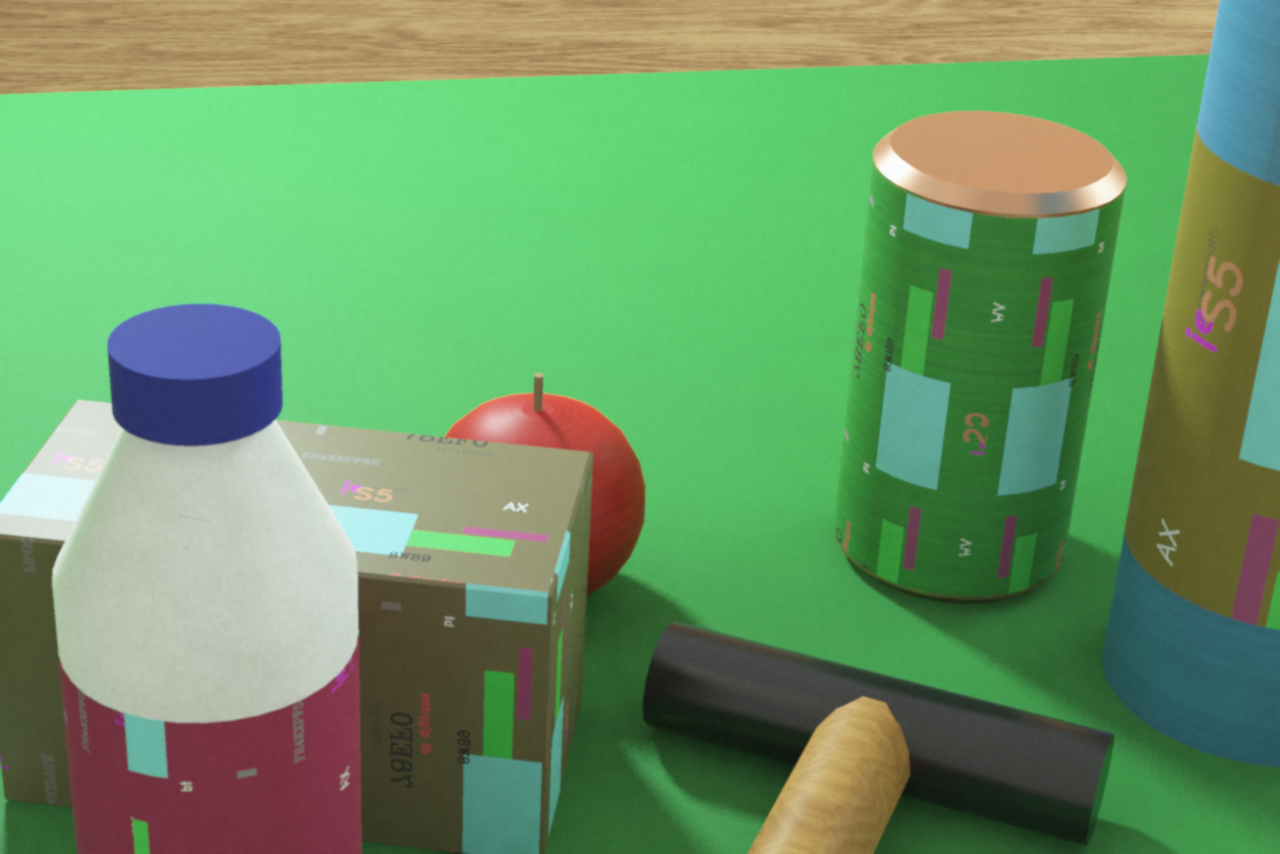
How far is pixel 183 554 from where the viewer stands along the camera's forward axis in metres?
0.386

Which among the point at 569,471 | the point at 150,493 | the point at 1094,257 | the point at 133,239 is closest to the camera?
the point at 150,493

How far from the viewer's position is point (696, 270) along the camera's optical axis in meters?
0.797

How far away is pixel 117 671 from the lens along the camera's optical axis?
15.43 inches

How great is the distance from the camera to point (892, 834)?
0.521 metres

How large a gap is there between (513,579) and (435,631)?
0.068 ft

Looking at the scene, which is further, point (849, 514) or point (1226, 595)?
point (849, 514)

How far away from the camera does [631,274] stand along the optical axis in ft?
2.597

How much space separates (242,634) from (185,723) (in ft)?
0.067

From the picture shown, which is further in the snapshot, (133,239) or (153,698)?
(133,239)

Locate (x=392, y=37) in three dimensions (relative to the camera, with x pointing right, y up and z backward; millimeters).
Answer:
(-305, 480, -2729)

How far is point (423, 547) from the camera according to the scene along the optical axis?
1.590 ft

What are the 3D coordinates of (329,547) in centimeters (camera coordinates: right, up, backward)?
(-5.7, -2.2, -40.4)

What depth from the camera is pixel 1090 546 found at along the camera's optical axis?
641 mm

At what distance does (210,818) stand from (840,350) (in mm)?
384

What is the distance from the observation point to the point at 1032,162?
1.875 feet

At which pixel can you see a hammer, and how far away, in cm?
(871, 743), 51.1 cm

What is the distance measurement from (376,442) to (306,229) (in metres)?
0.303
